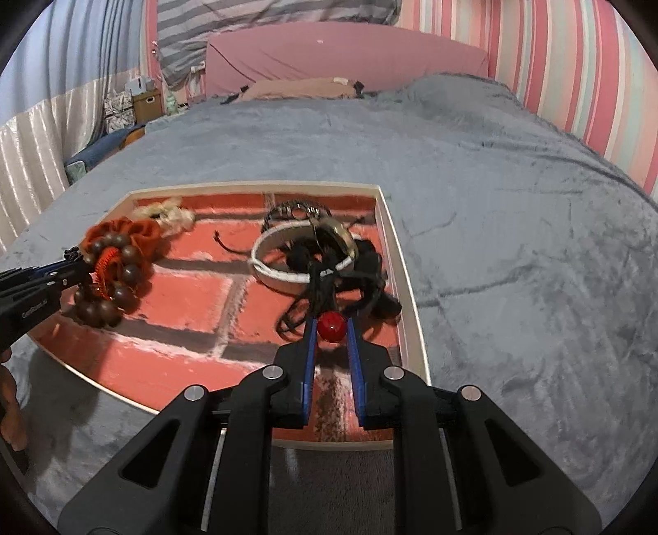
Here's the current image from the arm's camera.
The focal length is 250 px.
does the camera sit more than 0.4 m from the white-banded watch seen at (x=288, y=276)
no

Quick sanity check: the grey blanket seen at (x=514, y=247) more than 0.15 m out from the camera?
yes

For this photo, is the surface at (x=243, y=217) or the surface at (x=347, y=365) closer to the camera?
the surface at (x=347, y=365)

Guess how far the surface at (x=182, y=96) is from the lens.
1.465 m

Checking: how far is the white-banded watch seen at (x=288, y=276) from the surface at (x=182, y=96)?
2.185 m

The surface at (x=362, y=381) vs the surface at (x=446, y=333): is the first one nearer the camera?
yes

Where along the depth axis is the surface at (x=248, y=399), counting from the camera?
0.063 m

